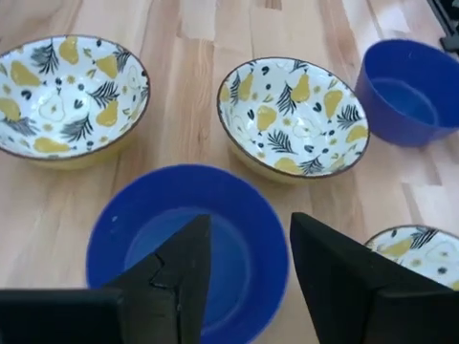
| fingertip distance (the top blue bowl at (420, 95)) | 0.334 m |
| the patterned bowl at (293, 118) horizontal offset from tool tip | right: 0.051 m |
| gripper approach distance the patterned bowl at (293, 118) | 0.192 m |
